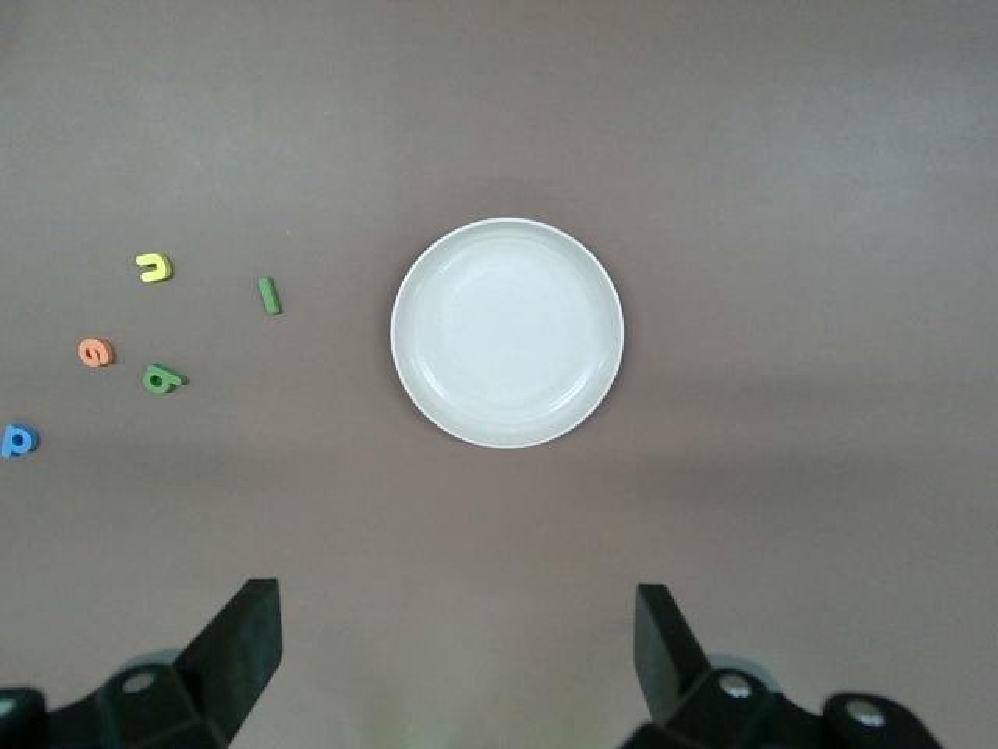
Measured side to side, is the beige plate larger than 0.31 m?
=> Nope
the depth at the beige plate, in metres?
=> Approx. 0.535 m
